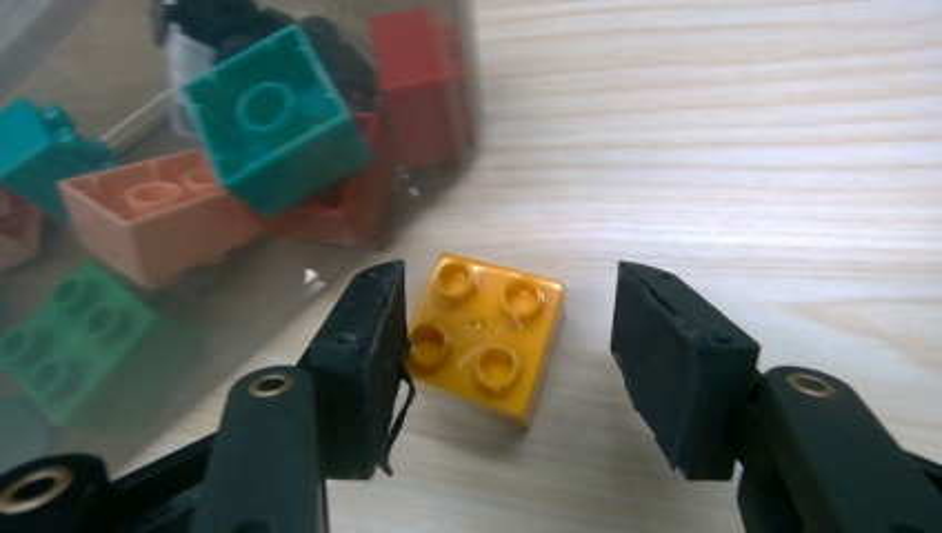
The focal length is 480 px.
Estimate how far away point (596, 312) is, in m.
0.126
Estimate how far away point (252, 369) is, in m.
0.137
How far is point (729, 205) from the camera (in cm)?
13.2
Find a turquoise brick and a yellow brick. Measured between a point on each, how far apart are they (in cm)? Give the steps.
Turquoise brick: at (285, 145), depth ~ 10.3 cm
Yellow brick: at (489, 314), depth ~ 9.7 cm
Gap in the image plane ~ 5.6 cm
Depth gap = 10.3 - 9.7 = 0.6 cm
Total distance = sqrt(gap in the image plane**2 + depth gap**2) = sqrt(5.6**2 + 0.6**2) = 5.6 cm
